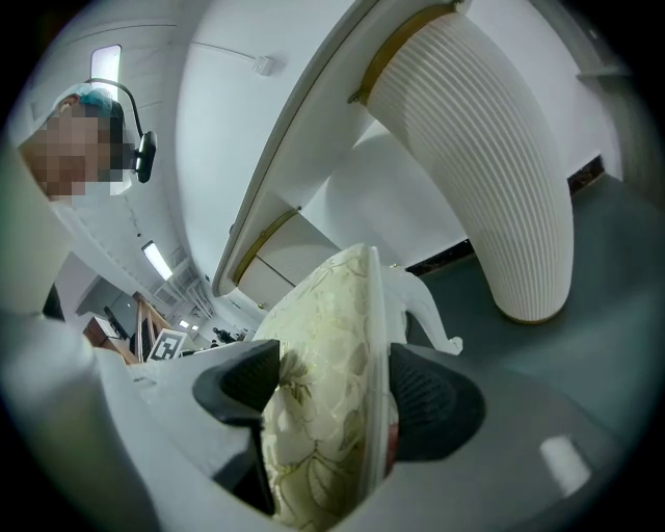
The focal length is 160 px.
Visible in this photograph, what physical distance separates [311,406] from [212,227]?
1.996 m

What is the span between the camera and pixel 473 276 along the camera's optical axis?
0.472 meters

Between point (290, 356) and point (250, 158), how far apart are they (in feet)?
3.499

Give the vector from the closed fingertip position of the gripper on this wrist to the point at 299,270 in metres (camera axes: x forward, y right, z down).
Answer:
(0.361, -0.094, -0.032)

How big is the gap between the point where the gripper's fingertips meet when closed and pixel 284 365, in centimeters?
3.3

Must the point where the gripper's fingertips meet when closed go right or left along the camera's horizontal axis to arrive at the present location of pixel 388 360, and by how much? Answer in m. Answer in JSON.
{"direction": "right", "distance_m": 0.038}

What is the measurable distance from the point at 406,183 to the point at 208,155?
4.389ft

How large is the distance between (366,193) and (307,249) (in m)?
0.394

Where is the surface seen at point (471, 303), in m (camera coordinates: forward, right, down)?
(0.429, 0.475, 0.138)

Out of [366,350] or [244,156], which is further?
[244,156]

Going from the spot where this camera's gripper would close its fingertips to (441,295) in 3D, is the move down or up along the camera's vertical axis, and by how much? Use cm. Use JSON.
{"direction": "down", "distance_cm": 7.6}

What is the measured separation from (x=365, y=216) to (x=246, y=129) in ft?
2.694

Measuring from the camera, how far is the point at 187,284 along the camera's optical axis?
12.608 feet

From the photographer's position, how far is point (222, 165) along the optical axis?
863mm

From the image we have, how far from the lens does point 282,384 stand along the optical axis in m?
0.080

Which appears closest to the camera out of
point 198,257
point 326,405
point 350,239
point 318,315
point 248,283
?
point 326,405

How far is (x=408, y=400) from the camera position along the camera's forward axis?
0.189 ft

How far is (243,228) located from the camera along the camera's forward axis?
279 mm

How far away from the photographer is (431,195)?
0.549m

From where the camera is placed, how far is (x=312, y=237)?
1.662ft

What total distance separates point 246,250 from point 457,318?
2.319 feet

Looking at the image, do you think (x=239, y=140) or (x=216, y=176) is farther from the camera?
(x=216, y=176)

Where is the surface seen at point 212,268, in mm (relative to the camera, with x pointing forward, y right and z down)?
(2448, -2201, 87)

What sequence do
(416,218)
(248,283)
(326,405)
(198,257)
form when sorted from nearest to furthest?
(326,405) → (248,283) → (416,218) → (198,257)

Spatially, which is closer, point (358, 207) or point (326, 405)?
point (326, 405)

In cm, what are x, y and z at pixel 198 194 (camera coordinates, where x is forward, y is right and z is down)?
(118.2, -131.3, -67.6)

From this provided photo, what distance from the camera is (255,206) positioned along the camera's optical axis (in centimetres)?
24.5
